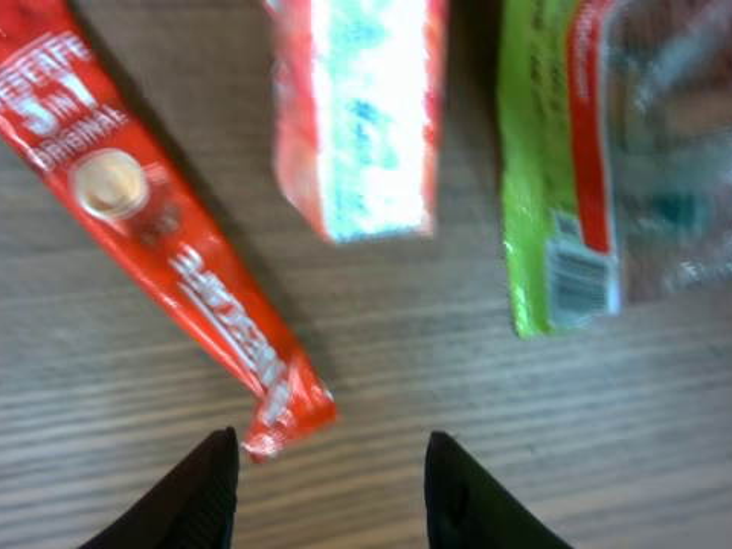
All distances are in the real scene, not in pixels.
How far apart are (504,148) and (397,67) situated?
0.241ft

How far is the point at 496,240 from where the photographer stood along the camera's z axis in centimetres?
17.6

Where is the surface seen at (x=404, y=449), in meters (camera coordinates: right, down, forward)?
(0.015, 0.070, 0.199)

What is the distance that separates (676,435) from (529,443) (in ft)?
0.244

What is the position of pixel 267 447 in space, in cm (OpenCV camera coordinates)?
(-3.3, 5.7, 16.2)

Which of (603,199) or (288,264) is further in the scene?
(288,264)

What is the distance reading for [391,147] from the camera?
0.335 feet

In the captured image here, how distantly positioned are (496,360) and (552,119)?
0.095m

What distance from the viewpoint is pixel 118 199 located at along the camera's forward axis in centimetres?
13.4

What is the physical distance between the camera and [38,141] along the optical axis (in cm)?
12.5

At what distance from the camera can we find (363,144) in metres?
0.100

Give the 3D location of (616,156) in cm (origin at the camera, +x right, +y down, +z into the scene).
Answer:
(6.3, -3.0, 12.9)

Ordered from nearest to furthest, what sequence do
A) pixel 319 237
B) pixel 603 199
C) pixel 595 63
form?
pixel 595 63
pixel 603 199
pixel 319 237

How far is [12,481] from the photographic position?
0.164m

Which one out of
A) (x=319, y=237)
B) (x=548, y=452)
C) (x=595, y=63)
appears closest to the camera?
(x=595, y=63)

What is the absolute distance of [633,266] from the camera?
152mm

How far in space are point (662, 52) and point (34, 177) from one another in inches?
6.42

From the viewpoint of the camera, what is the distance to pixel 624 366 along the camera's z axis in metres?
0.211

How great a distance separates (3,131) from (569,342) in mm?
202

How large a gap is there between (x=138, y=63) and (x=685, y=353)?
9.16 inches

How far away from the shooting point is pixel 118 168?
0.434ft

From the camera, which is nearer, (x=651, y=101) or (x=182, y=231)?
(x=651, y=101)

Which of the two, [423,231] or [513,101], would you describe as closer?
[513,101]
